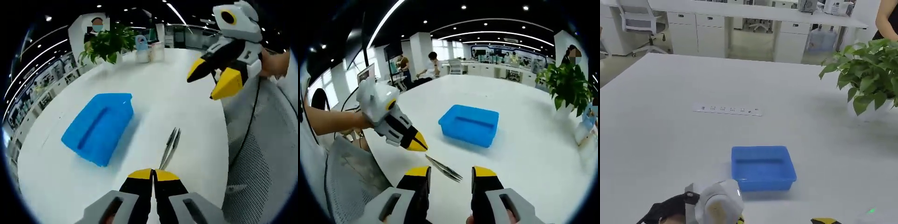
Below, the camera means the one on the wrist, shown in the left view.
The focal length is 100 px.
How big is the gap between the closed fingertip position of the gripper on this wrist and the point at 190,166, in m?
0.072

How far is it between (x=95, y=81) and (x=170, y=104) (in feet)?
1.627

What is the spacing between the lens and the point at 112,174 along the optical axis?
14.8cm

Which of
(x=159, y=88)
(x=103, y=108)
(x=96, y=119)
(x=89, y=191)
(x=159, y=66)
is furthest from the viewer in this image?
(x=159, y=66)

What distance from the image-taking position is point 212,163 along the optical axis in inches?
5.75

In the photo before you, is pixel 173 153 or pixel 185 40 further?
pixel 185 40

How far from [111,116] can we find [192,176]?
23.6cm

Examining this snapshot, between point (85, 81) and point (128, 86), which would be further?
point (85, 81)

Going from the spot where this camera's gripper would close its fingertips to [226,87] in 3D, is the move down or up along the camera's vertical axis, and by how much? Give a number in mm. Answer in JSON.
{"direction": "up", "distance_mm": 96}

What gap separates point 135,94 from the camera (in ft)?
1.027

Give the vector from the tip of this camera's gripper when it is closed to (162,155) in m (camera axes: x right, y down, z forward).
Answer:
(0.012, 0.006, 0.054)

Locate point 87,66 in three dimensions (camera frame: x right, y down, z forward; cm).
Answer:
(-204.6, -162.8, 212.5)

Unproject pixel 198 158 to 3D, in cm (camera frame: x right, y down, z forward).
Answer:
(8.2, 7.0, 15.7)

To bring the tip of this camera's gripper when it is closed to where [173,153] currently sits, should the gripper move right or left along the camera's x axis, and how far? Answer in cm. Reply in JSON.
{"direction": "right", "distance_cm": 3.3}

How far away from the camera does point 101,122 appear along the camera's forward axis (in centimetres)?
23.3

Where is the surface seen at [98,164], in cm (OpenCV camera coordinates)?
(-9.9, 7.7, 14.2)

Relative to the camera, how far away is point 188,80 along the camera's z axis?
14.1 centimetres

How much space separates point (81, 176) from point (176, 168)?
196mm

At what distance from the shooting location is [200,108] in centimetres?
24.2

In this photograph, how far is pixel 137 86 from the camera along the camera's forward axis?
0.350 m

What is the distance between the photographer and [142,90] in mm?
322

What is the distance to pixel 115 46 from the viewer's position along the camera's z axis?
1.314 ft

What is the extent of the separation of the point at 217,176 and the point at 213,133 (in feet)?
0.308

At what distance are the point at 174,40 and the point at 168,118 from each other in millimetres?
5883

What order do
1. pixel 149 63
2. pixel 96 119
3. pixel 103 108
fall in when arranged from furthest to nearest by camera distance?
pixel 149 63 > pixel 103 108 > pixel 96 119

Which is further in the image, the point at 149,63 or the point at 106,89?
the point at 149,63

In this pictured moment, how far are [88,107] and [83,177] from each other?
17.1cm
